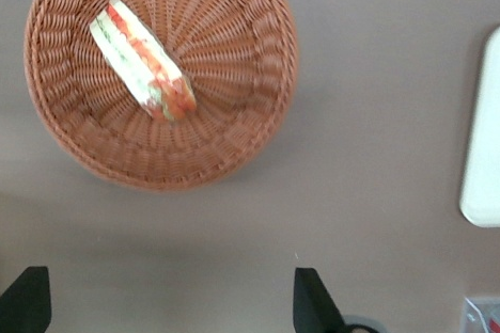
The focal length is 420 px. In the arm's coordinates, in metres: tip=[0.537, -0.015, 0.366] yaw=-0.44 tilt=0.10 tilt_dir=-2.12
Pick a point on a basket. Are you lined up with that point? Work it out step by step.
Basket: at (224, 72)
Going straight down, the gripper lands at: (197, 108)
Offset right in the image ≈ 0.034 m
Offset up in the image ≈ 0.043 m
Image right, in the arm's axes = (cos(yaw), sin(yaw)) = (cos(-0.44), sin(-0.44)) = (0.905, -0.426)
Image up, in the arm's axes = (-sin(yaw), cos(yaw)) = (0.426, 0.905)
Move = offset right × image right + offset up × image up = 0.034 × (0.905, -0.426) + 0.043 × (0.426, 0.905) = (0.049, 0.024) m
Target = tip + move = (0.537, -0.015) + (0.049, 0.024) = (0.586, 0.009) m
Distance to move = √(0.049² + 0.024²) = 0.055 m
Lined up (within 0.02 m)? 0.055 ≥ 0.02, so no
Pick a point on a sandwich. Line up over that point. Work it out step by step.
Sandwich: at (142, 58)
Going straight down, the gripper lands at: (197, 108)
Offset right in the image ≈ -0.048 m
Offset up in the image ≈ 0.067 m
Image right, in the arm's axes = (cos(yaw), sin(yaw)) = (cos(-0.44), sin(-0.44)) = (0.905, -0.426)
Image up, in the arm's axes = (-sin(yaw), cos(yaw)) = (0.426, 0.905)
Move = offset right × image right + offset up × image up = -0.048 × (0.905, -0.426) + 0.067 × (0.426, 0.905) = (-0.015, 0.081) m
Target = tip + move = (0.537, -0.015) + (-0.015, 0.081) = (0.522, 0.066) m
Distance to move = √((-0.015)² + 0.081²) = 0.082 m
Lined up already (within 0.02 m)? 0.082 ≥ 0.02, so no
